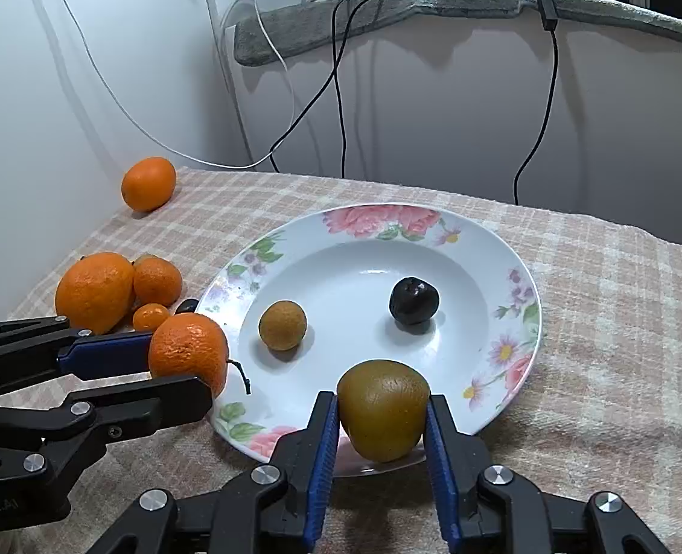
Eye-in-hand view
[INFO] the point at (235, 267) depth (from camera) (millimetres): 227
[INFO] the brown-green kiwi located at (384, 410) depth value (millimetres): 106
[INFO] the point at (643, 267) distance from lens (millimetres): 204
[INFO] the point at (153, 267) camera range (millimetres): 255
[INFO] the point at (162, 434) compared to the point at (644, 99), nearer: point at (162, 434)
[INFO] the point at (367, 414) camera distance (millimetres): 107
